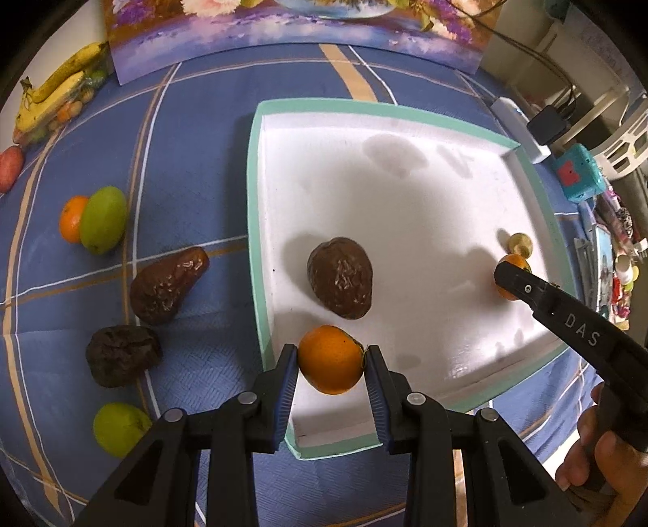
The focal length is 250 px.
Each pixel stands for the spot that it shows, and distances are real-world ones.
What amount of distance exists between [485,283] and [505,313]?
0.03 metres

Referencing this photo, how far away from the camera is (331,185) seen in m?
0.16

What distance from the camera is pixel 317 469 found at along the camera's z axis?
0.409 feet

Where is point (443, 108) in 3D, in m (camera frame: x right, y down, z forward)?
(0.135, -0.206, 0.213)

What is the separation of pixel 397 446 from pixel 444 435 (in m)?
0.01

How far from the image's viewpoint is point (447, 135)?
0.19 meters

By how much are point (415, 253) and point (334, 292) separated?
0.242ft

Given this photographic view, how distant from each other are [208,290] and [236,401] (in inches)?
3.42

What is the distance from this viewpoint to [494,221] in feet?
0.61

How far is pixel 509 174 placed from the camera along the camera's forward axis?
21.0cm

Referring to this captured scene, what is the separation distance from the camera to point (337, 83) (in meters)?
0.19

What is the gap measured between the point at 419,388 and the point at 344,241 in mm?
105

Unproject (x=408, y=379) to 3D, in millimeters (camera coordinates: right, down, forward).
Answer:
(52, 60, 145)

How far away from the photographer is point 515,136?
0.24 meters

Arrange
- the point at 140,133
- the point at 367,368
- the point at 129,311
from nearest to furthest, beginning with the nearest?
1. the point at 367,368
2. the point at 129,311
3. the point at 140,133

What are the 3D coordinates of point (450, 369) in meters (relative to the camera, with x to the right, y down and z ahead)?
(0.085, 0.059, 0.151)

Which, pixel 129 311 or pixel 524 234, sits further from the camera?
pixel 524 234

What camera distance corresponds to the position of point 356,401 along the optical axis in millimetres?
137

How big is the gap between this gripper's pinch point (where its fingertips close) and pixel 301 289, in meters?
0.04

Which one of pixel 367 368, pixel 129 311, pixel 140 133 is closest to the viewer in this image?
pixel 367 368

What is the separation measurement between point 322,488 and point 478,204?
0.26m

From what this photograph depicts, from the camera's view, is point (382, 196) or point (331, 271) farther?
point (382, 196)

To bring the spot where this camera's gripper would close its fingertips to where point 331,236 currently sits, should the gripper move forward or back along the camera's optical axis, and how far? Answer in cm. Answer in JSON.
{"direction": "forward", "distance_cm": 2.5}

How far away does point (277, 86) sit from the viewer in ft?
0.59

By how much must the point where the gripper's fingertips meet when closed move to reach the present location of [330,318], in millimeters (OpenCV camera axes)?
(2, -15, 14)

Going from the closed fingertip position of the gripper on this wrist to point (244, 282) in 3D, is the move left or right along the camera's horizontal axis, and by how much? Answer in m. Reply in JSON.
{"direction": "left", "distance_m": 0.049}
